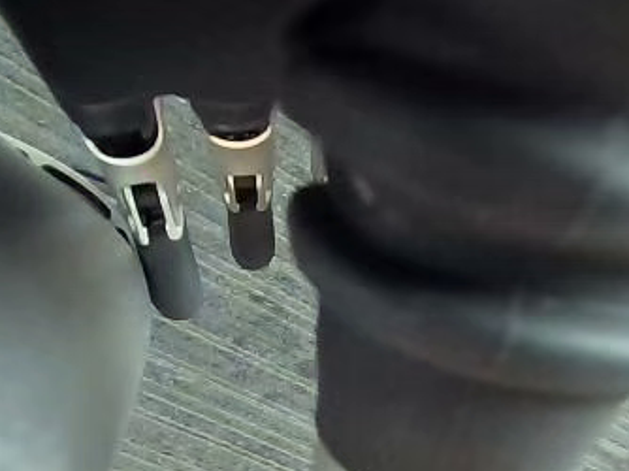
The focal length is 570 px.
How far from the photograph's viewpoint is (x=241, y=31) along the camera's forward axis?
2.76 inches

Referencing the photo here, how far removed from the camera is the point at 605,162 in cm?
5.2

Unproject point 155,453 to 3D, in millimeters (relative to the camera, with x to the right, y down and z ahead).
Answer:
(-181, 249, 634)

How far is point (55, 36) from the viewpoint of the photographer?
0.262 feet

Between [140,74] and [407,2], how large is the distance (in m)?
0.047

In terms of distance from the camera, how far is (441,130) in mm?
51

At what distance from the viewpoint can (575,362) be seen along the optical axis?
0.054 m

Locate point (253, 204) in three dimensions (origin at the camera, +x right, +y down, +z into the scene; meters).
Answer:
(-0.018, -0.009, 0.176)

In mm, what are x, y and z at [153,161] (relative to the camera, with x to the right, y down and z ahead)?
(-35, -16, 128)

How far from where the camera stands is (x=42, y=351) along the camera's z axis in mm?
101

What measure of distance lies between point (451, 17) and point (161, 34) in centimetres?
4.1

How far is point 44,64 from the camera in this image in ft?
0.281

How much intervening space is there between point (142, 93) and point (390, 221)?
2.19 inches

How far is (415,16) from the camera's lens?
54 mm

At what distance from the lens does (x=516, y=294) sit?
5.2cm

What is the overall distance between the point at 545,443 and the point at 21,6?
0.080m

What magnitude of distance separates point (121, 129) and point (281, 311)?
0.532m

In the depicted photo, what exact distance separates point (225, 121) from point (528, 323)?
92 millimetres
